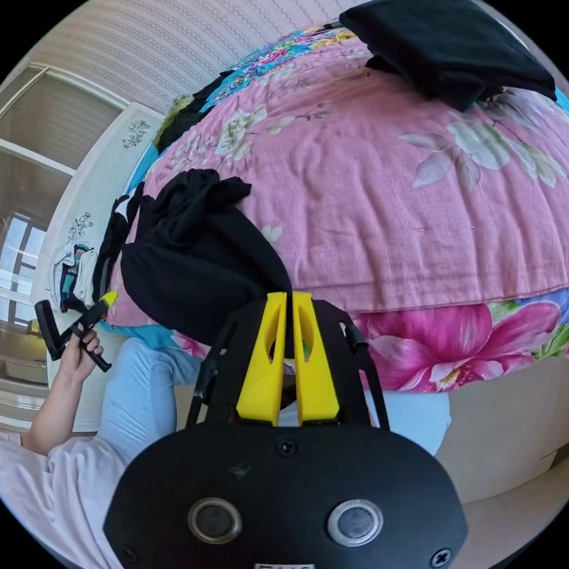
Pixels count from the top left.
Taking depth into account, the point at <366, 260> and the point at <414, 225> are 2 inches apart.
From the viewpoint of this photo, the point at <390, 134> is 7 inches away.
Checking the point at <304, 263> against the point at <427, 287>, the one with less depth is the point at <427, 287>.
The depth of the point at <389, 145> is 7 inches.
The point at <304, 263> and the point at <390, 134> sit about 8 inches from each other.
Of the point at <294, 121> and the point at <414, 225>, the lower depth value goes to the point at <414, 225>.
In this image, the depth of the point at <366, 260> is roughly 7 inches.
